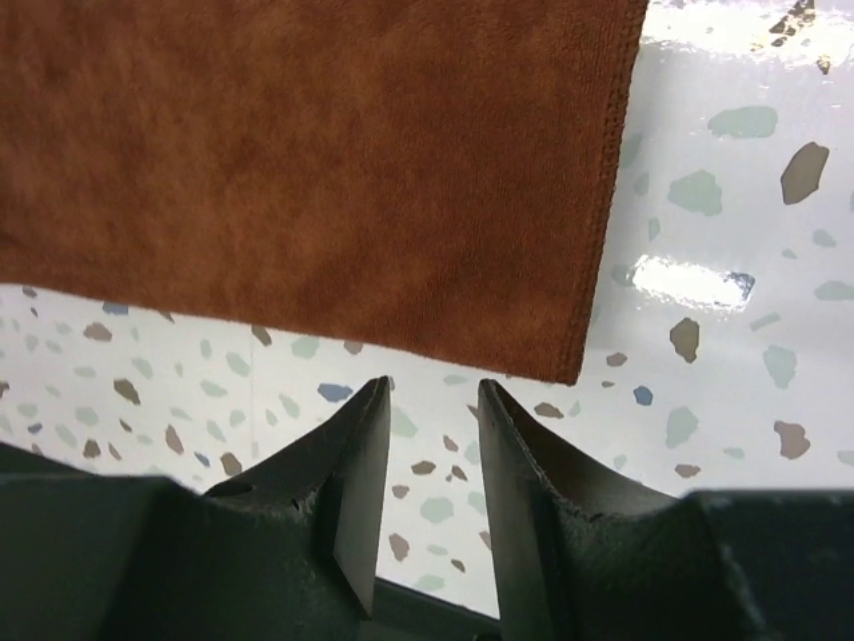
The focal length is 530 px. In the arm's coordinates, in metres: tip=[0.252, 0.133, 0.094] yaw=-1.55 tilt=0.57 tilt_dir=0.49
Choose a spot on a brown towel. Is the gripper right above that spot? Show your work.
Brown towel: pixel (383, 172)
Where the gripper would land: (484, 308)
Offset right in the image ≈ -0.044 m
Offset up in the image ≈ 0.052 m
Image right, in the arm's axes = (cos(yaw), sin(yaw)) = (cos(-1.55), sin(-1.55)) = (0.021, -1.000)
Image up, in the arm's axes = (-sin(yaw), cos(yaw)) = (1.000, 0.021)
Move = offset right * image right + offset up * image up = -0.044 * (0.021, -1.000) + 0.052 * (1.000, 0.021) = (0.051, 0.045) m
Target = tip + move = (0.252, 0.133) + (0.051, 0.045) = (0.303, 0.178) m
Length of the move = sqrt(0.051^2 + 0.045^2) = 0.068 m
Lined up (within 0.02 m)? 0.068 >= 0.02, so no
